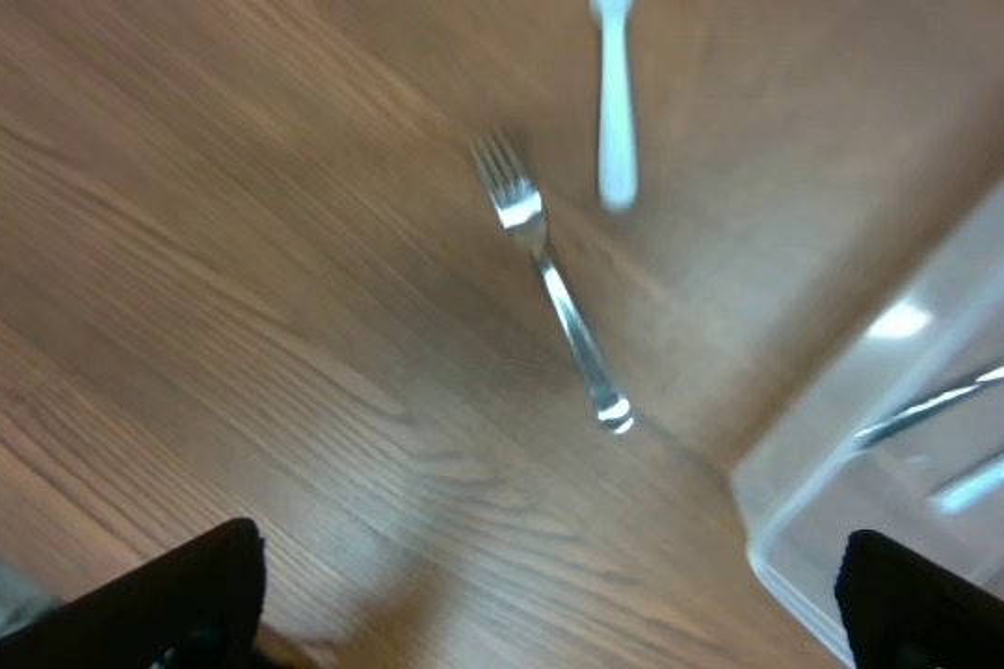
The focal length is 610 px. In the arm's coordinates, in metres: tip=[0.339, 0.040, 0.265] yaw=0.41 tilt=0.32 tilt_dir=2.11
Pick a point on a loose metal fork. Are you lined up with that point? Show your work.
Loose metal fork: at (562, 305)
Going straight down, the gripper lands at: (574, 330)
Error right in the image ≈ -0.008 m
Error up in the image ≈ 0.015 m
Image right, in the arm's axes = (cos(yaw), sin(yaw)) = (cos(0.41), sin(0.41)) = (0.917, 0.399)
Image up, in the arm's axes = (-sin(yaw), cos(yaw)) = (-0.399, 0.917)
Move = error right · image right + error up · image up = -0.008 · (0.917, 0.399) + 0.015 · (-0.399, 0.917) = (-0.013, 0.011) m
Target = tip + move = (0.339, 0.040) + (-0.013, 0.011) = (0.326, 0.051) m
Distance to move = √((-0.013)² + 0.011²) = 0.017 m
Lined up (within 0.02 m)? 0.017 < 0.02, so yes
